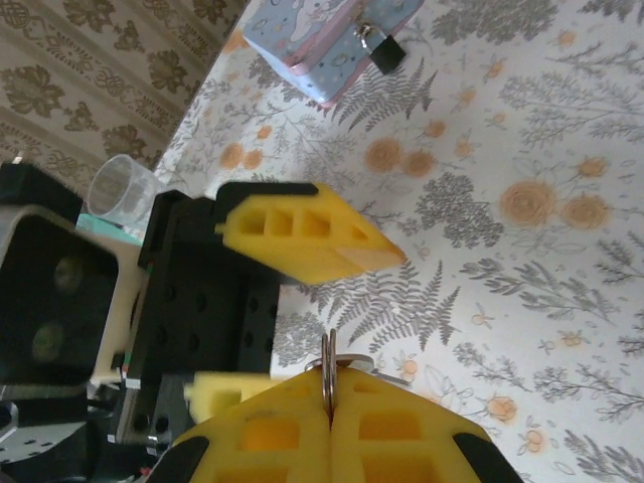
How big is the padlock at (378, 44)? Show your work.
True span ≈ 5.8 cm
Edges: (360, 24), (397, 66)
Span in pixels = √((397 - 360)² + (66 - 24)²) = 56 px
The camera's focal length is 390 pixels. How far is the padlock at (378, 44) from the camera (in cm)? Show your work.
Distance from the camera = focal length · true span / span in pixels = 390 · 5.8 / 56 = 40.4 cm
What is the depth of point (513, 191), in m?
0.331
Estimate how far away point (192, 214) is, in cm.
15.4
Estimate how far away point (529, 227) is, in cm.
31.5
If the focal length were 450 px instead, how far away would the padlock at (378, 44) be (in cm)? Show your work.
Distance from the camera = focal length · true span / span in pixels = 450 · 5.8 / 56 = 46.6 cm
